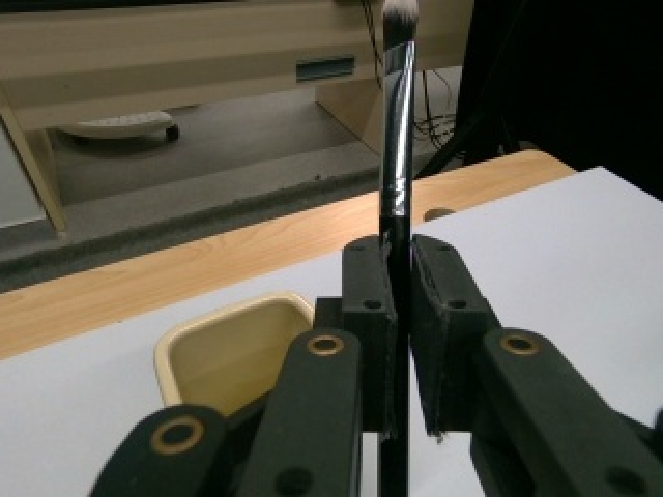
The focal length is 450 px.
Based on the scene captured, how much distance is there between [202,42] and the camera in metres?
1.260

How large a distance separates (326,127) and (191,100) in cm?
74.8

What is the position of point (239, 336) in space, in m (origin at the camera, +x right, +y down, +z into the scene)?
(-0.050, 0.048, 0.249)

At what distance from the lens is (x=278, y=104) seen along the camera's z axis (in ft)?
6.955

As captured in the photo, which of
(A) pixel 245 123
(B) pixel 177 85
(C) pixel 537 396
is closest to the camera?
(C) pixel 537 396

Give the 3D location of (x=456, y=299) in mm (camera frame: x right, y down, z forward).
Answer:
(22, 9, 79)

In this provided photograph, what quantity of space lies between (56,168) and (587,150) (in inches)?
68.84

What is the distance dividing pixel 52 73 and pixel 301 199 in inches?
30.40

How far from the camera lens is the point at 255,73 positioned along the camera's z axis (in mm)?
1386

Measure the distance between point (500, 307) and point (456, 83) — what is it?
1.810 m

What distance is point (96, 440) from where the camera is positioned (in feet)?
0.952

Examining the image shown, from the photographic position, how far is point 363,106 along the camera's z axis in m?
1.819

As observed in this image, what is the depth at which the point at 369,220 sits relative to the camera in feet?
1.653

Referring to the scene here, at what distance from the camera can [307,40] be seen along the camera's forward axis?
139.8cm

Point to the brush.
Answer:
(394,133)

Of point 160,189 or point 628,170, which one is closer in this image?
point 628,170

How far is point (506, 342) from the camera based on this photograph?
0.233 feet

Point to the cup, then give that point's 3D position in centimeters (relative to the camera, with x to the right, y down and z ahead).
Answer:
(222,346), at (-5.9, 5.4, 24.8)

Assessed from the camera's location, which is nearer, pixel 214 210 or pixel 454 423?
pixel 454 423
